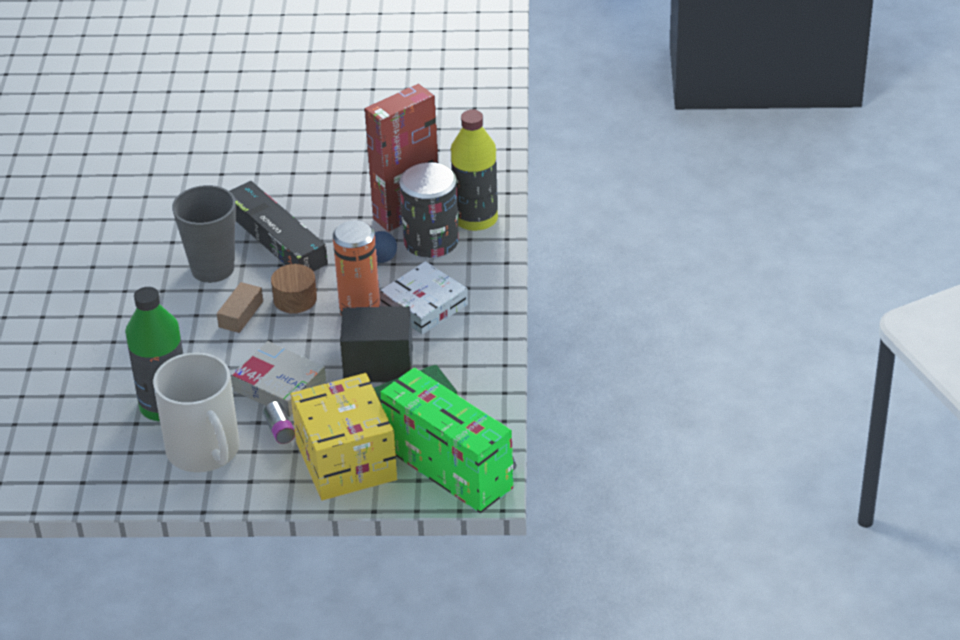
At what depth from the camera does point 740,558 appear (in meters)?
3.690

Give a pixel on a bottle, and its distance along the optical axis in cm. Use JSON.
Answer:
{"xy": [150, 346], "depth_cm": 258.5}

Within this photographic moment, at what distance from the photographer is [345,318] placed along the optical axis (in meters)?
2.695

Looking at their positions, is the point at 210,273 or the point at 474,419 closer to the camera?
the point at 474,419

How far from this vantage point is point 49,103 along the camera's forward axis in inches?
125.32

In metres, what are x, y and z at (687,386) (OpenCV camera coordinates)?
(0.385, 0.123, 4.015)

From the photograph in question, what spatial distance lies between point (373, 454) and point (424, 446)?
0.061 metres

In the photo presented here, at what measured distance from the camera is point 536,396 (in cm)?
400.6

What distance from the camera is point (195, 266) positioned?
2.849 metres

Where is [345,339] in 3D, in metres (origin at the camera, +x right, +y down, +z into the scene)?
(-0.166, 0.024, 2.665)

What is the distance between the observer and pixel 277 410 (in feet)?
8.656

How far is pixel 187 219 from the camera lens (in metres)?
2.855

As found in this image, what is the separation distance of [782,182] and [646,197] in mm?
286

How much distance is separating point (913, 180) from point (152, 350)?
229.3cm

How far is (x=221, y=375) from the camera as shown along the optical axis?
8.515 ft

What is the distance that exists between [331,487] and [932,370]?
1.197 metres

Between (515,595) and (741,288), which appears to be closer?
(515,595)

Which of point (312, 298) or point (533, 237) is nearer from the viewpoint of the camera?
point (312, 298)
